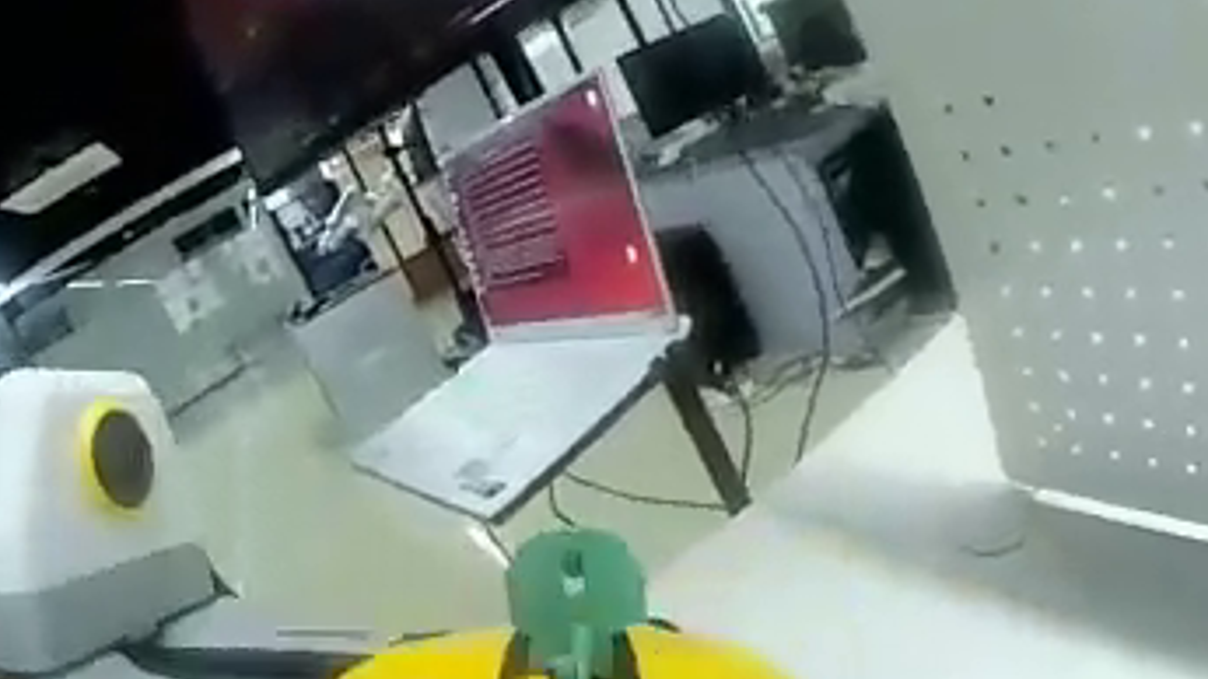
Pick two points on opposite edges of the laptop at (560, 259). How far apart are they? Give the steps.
Real size ≈ 36.8 cm
Endpoints: (478, 515), (611, 101)
Apparent size = √((611 - 478)² + (515 - 101)²) = 435 px
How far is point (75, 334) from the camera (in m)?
4.93
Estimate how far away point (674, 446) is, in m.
2.32
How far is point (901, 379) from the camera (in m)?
0.61
